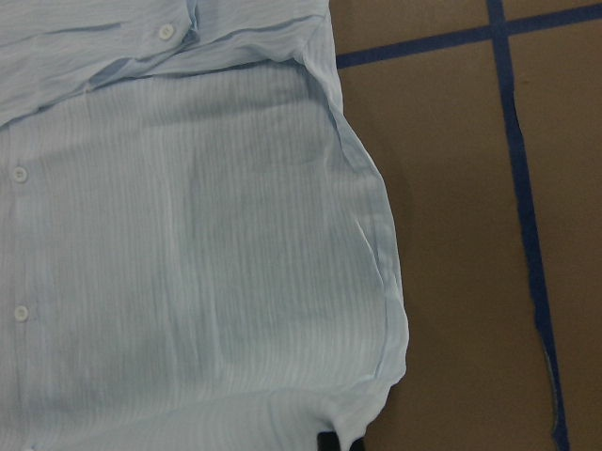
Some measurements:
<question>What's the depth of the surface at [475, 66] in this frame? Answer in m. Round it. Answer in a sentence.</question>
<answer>The distance from the camera to the surface at [475, 66] comes out to 0.29 metres.</answer>
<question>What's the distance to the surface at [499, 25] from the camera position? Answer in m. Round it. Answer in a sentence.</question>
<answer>Looking through the camera, the surface at [499, 25] is about 0.29 metres away.</answer>
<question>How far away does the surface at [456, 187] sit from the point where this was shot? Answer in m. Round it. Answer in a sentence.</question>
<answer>The distance between the lens and the surface at [456, 187] is 0.28 metres.</answer>
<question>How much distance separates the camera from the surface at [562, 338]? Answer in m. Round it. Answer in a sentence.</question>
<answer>In this image, the depth of the surface at [562, 338] is roughly 0.26 metres.</answer>
